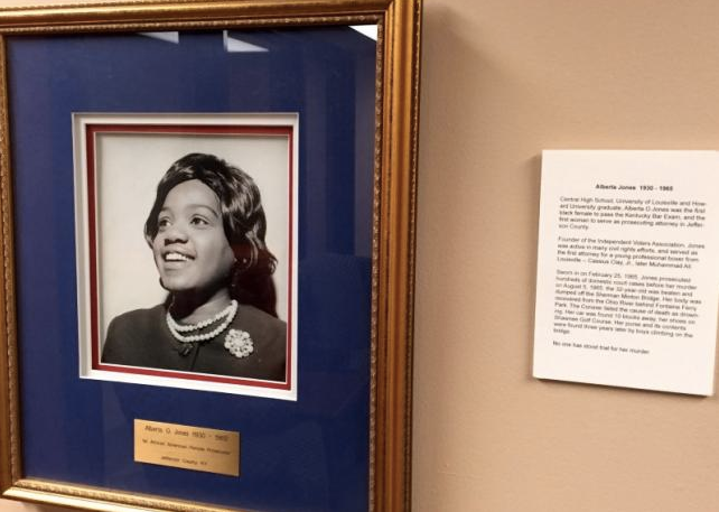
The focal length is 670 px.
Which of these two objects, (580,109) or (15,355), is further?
(15,355)

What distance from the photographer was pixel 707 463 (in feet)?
1.48

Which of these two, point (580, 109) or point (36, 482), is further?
point (36, 482)

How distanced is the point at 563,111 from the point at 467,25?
89mm

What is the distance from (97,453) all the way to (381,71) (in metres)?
0.38

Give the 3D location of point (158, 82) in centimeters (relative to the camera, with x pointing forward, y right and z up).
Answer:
(50, -15, 13)

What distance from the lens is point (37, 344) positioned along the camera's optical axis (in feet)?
1.80

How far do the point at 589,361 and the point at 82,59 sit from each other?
0.43 metres

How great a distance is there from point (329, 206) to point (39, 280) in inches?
10.0

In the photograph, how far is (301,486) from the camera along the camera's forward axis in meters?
0.50

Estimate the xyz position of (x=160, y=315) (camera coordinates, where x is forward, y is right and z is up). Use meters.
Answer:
(0.52, -0.16, -0.05)

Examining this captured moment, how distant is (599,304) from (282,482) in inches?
10.4

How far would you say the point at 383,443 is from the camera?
1.55 ft

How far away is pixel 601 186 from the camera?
0.45 meters

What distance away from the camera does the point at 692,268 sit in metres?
0.44

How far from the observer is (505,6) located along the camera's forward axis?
45cm

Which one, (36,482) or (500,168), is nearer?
(500,168)

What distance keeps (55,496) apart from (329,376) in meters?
0.26

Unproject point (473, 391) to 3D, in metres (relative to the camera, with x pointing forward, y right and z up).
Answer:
(0.48, 0.08, -0.10)

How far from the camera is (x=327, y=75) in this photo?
464 millimetres

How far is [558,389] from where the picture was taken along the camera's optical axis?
0.47 metres
